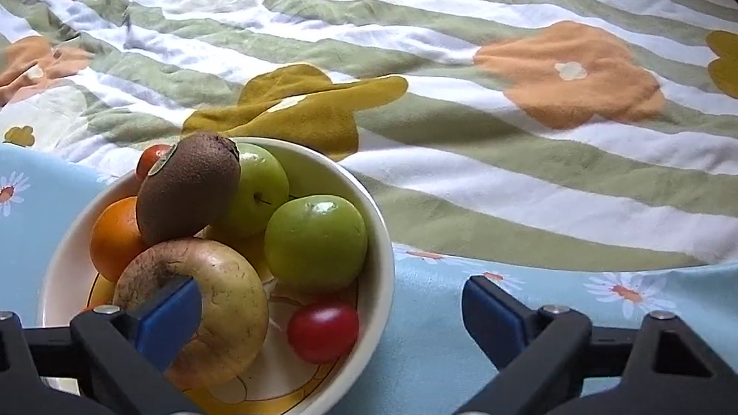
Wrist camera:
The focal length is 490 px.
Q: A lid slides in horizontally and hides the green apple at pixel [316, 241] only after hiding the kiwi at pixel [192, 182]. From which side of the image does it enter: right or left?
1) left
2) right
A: 1
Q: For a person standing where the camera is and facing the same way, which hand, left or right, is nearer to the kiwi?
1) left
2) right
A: 1
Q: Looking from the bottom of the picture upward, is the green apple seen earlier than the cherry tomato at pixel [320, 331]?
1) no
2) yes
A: 1
